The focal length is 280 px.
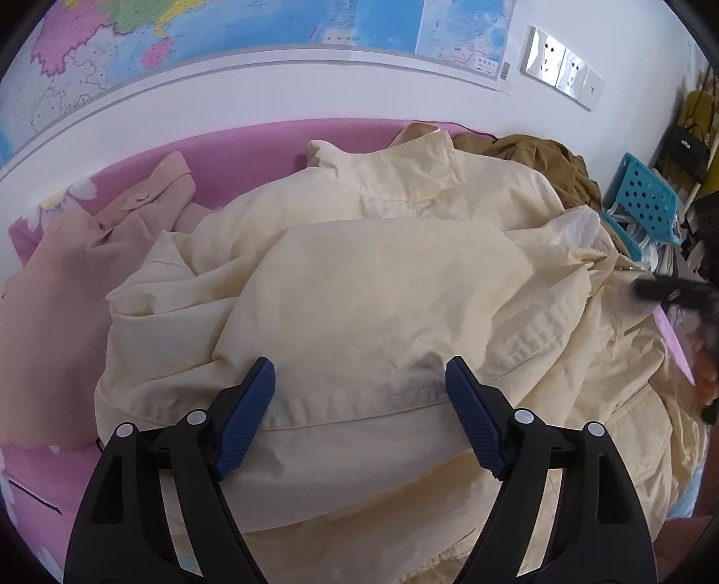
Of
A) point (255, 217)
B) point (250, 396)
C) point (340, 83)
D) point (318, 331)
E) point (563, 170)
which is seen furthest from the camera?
point (563, 170)

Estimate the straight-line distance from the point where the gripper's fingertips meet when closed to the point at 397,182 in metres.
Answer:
0.193

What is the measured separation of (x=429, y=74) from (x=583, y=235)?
0.260 m

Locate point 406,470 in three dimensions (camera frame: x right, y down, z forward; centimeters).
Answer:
(1.7, 6.7, 8.7)

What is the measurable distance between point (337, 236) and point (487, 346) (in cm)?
9.0

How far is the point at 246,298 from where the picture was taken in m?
0.110

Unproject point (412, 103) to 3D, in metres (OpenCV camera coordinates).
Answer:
(0.066, -0.238, 0.287)

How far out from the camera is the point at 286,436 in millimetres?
92

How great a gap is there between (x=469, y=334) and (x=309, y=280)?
7.7 cm

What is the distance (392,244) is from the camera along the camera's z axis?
12.9cm

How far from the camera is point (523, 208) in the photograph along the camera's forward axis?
255 mm

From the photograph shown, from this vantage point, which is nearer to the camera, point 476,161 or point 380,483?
point 380,483

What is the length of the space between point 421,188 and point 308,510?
269 millimetres

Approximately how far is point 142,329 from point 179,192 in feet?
0.608

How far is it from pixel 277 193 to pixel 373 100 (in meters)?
0.199

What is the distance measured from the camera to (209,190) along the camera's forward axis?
0.893 ft

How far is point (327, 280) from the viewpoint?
118 mm

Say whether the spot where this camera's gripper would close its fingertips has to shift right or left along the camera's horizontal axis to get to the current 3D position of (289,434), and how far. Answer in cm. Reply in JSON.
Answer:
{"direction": "left", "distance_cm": 2.7}

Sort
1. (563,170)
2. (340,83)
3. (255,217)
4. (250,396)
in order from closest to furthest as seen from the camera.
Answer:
(250,396) < (255,217) < (340,83) < (563,170)

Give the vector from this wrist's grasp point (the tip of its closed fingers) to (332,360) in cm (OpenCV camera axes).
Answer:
(-1.1, -0.7, -2.2)

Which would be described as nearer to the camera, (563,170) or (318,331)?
(318,331)

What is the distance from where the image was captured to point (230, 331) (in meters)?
0.104

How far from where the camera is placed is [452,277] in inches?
5.15

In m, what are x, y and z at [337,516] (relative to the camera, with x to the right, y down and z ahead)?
(-0.010, 0.094, 0.087)

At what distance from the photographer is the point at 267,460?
8.3cm

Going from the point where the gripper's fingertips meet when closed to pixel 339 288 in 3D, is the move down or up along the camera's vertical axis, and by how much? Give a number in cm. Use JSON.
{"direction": "up", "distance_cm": 3.6}

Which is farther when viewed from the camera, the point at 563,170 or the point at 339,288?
the point at 563,170
